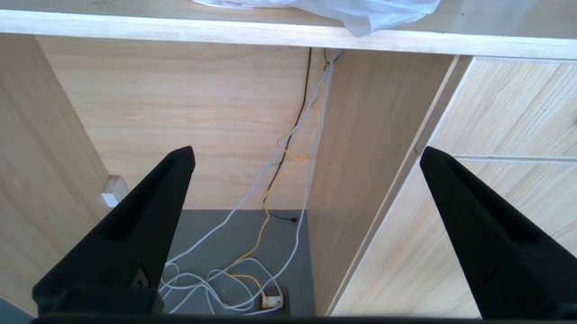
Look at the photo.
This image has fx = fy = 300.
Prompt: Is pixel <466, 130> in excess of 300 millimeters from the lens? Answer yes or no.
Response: yes

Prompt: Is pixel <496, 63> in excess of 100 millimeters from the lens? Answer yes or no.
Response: yes

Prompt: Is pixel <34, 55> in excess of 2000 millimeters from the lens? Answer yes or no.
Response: no

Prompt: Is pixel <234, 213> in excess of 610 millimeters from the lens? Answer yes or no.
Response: yes

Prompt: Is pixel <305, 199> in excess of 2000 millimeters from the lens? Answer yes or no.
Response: no

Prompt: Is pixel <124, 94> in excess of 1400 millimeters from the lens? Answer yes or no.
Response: no

